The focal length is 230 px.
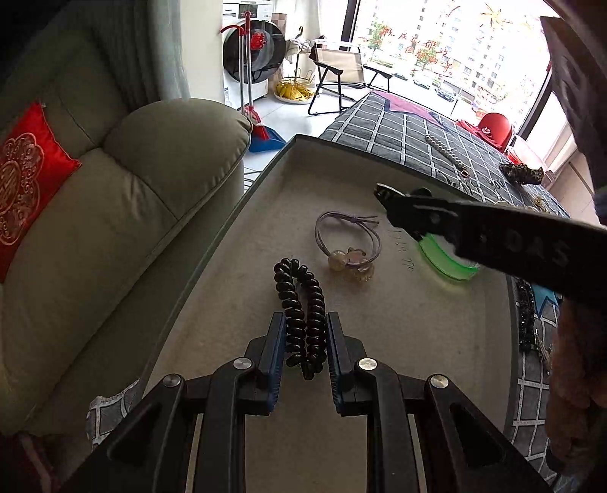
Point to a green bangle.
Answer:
(448,266)

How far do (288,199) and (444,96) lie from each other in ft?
7.154

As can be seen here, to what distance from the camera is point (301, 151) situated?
0.640 ft

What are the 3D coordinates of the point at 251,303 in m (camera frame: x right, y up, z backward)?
(-0.033, -0.026, -0.136)

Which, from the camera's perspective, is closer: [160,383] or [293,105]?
[160,383]

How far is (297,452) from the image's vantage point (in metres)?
0.095

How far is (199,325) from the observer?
12.0 centimetres

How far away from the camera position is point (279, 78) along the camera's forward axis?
152.2 centimetres

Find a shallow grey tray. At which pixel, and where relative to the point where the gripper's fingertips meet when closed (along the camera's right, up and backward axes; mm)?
[243, 201], offset (-41, 73, -16)

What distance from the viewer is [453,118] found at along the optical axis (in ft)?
4.861

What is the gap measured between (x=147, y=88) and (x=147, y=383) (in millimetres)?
834

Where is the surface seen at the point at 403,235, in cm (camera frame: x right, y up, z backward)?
(7.9, 2.0, -18.0)

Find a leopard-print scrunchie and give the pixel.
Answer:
[522, 175]

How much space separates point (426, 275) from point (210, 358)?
0.158 m

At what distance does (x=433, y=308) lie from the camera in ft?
0.487

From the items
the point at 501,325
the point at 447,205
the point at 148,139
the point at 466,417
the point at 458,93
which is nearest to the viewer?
the point at 466,417

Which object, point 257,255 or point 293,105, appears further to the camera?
point 293,105

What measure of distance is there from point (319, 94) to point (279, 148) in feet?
2.474

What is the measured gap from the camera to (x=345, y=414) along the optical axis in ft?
0.212

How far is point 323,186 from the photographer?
19.5 cm

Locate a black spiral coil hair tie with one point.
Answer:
(304, 300)
